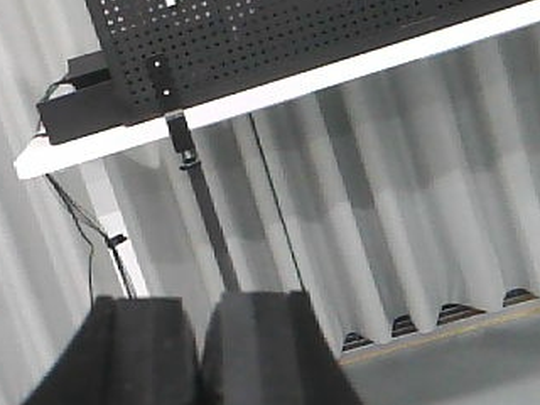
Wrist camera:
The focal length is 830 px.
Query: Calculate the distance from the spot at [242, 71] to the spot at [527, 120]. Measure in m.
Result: about 0.94 m
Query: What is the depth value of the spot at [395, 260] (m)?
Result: about 2.02 m
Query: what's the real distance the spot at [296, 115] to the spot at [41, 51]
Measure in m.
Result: about 0.59 m
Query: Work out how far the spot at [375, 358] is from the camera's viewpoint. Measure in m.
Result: about 2.04 m
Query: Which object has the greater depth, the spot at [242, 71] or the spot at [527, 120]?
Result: the spot at [527, 120]
